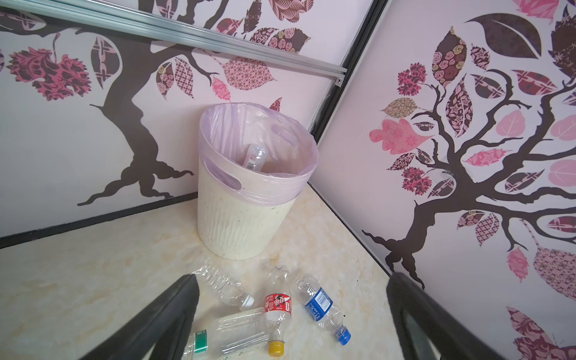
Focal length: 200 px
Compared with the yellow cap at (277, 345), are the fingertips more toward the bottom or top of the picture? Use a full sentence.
The fingertips are closer to the top edge than the yellow cap at (277, 345).

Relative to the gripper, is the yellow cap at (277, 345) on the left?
Yes.

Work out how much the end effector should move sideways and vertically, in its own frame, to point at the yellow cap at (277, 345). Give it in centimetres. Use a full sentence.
The sideways and vertical offset from the gripper's axis to the yellow cap at (277, 345) is 2.6 cm left and 37.5 cm down.

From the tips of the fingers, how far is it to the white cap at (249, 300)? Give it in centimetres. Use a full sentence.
The distance from the fingertips to the white cap at (249, 300) is 42.2 cm.

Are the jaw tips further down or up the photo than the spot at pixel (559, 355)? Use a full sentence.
In the photo, the jaw tips appear further up.

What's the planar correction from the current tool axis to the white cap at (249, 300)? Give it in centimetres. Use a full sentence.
The in-plane displacement from the gripper axis to the white cap at (249, 300) amounts to 9.0 cm left and 35.0 cm down.

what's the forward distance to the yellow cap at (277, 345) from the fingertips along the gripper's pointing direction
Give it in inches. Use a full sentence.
The forward distance from the fingertips along the gripper's pointing direction to the yellow cap at (277, 345) is 5.8 in.

